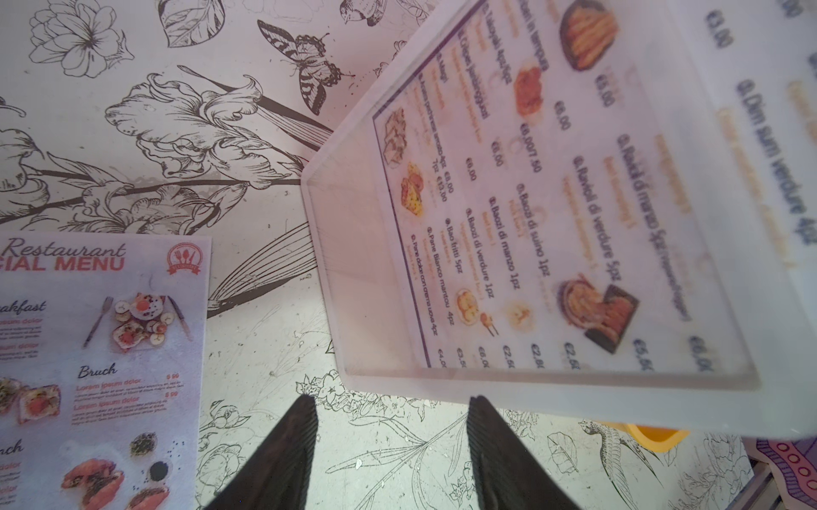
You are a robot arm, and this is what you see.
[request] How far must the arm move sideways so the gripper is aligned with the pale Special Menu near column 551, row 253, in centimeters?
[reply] Close to 5.6 centimeters right.
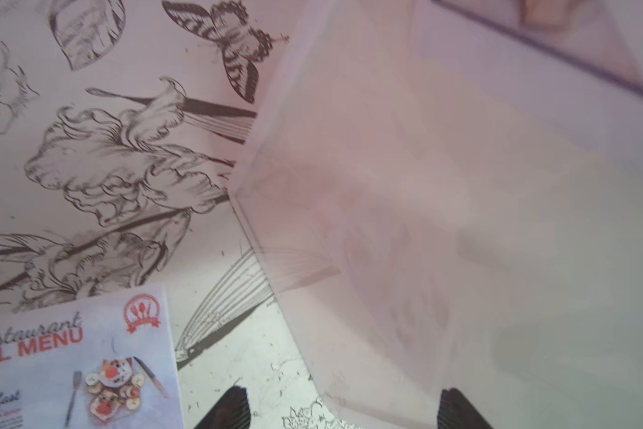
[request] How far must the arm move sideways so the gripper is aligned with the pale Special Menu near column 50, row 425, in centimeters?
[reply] Close to 17.0 centimeters left.
